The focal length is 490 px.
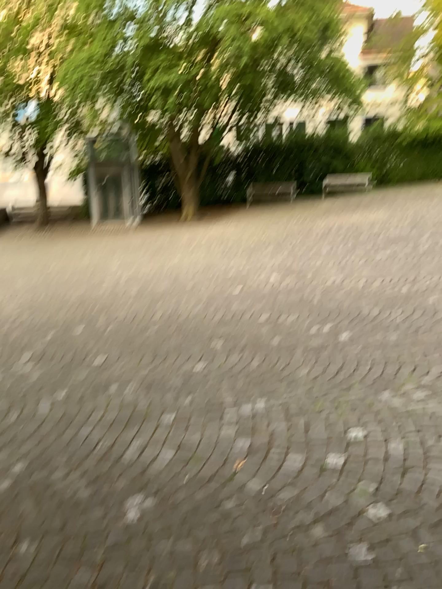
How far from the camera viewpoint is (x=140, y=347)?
4.84 metres

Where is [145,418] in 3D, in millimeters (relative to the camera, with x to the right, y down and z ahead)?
(-525, 862, 3352)

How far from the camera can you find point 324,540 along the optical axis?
215 cm

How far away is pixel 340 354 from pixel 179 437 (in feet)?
5.67

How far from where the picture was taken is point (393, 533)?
2154 millimetres

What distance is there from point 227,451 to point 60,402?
1529mm

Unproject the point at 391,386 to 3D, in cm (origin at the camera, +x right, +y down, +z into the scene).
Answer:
(120, 67, 348)

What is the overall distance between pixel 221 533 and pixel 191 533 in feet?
0.46

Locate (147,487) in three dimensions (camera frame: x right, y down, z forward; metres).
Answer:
(-0.40, 1.04, 2.62)

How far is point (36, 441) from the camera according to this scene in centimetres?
320

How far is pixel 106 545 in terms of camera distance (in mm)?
2258

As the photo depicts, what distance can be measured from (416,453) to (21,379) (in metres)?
3.25

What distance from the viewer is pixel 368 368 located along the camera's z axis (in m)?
3.84

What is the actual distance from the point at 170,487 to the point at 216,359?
71.4 inches

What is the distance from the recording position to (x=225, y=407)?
3.41m

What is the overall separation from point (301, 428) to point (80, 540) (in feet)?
4.63

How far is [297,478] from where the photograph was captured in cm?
257

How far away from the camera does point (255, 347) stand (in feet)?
14.9
